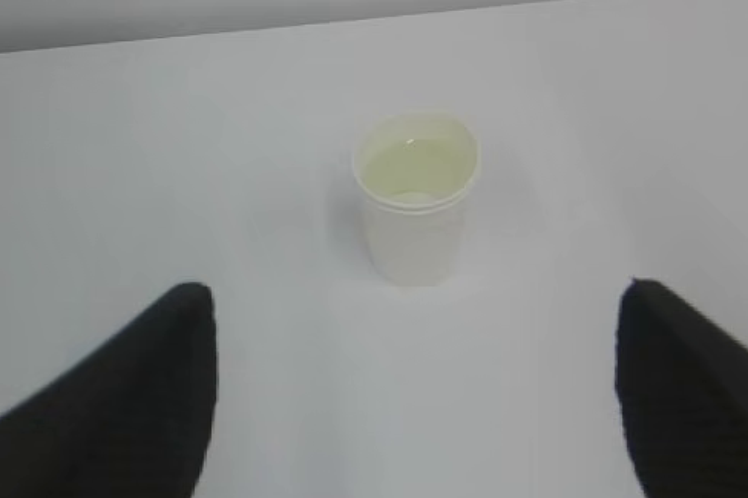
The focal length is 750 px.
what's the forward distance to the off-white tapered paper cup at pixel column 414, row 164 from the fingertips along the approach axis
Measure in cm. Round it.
31cm

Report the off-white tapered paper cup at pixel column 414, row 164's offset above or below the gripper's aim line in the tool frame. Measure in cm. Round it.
10cm down

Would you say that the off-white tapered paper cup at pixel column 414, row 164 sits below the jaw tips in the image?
no

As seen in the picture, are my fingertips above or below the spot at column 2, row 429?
above

